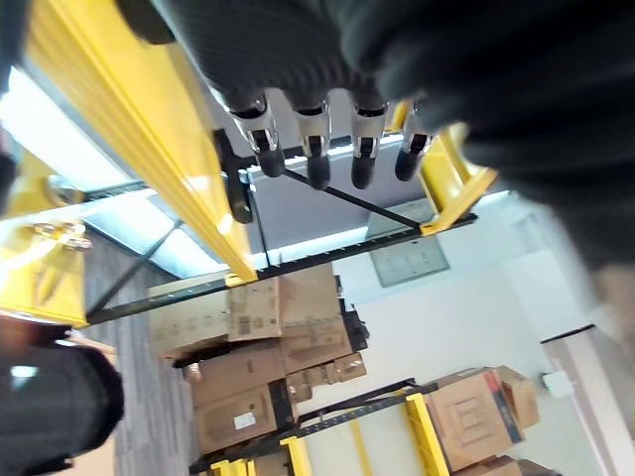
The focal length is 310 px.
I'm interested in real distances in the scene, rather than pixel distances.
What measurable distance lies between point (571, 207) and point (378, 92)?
2.33 inches

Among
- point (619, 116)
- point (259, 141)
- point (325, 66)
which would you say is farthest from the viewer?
point (259, 141)

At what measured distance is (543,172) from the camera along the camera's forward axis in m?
0.060

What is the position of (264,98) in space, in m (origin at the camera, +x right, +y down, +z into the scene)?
(-0.020, -0.053, 0.103)

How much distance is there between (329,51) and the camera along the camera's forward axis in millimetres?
74

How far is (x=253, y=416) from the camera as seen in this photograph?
1715mm

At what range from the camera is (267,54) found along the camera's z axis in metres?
0.075

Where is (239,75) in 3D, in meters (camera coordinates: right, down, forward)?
(-0.023, -0.049, 0.083)

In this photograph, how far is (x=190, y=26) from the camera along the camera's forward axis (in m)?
0.067

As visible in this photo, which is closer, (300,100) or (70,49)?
(300,100)

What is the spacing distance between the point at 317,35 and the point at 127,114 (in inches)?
15.93

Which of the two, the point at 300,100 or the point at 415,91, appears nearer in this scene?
the point at 415,91

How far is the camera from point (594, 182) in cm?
5.7

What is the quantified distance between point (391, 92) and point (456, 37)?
0.017 meters

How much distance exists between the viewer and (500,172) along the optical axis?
6.8cm

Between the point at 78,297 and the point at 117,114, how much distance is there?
0.770 meters

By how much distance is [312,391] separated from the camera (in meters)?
1.819

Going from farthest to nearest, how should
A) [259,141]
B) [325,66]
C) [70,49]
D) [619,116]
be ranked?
[70,49]
[259,141]
[325,66]
[619,116]

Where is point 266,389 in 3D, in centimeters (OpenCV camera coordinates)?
(-32.9, 75.6, 176.2)

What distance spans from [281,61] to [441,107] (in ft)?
0.137

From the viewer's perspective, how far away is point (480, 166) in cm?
7.2

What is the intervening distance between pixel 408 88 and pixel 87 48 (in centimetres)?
38.4

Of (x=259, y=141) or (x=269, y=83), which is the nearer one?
(x=269, y=83)
